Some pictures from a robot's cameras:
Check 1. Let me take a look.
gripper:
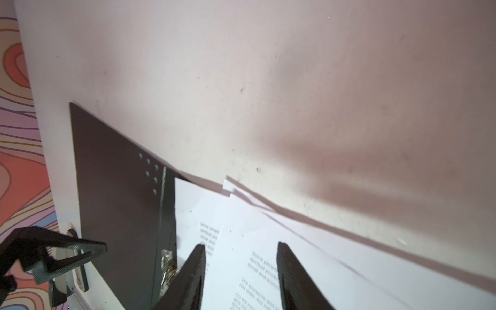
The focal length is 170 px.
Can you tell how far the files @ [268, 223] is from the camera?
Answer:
~13.2 centimeters
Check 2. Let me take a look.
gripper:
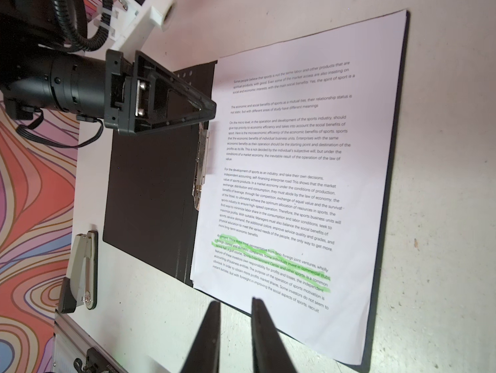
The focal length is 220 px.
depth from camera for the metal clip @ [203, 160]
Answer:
~32.0 centimeters
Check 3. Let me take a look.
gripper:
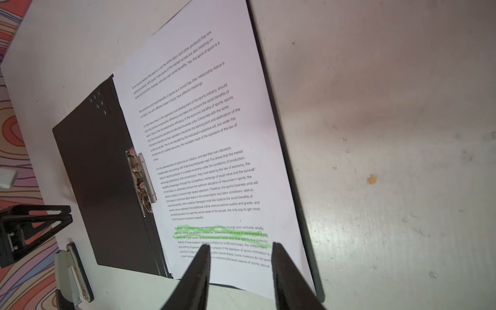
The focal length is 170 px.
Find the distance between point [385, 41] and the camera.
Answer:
~11.8 centimeters
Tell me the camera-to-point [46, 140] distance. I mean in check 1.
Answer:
~39.5 centimeters
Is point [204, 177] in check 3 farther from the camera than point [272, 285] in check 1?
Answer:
Yes
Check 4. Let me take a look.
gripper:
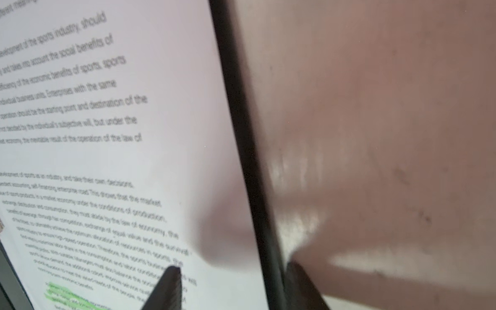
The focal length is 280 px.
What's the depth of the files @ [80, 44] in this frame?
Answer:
~9.0 centimeters
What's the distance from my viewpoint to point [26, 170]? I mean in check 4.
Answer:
~14.7 centimeters
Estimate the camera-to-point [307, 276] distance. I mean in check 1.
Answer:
~6.9 centimeters
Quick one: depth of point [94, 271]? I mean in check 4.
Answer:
~16.4 centimeters
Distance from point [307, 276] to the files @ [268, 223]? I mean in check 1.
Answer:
~6.3 centimeters
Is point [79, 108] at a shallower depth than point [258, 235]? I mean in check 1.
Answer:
No
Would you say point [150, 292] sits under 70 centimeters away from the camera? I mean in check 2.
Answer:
Yes
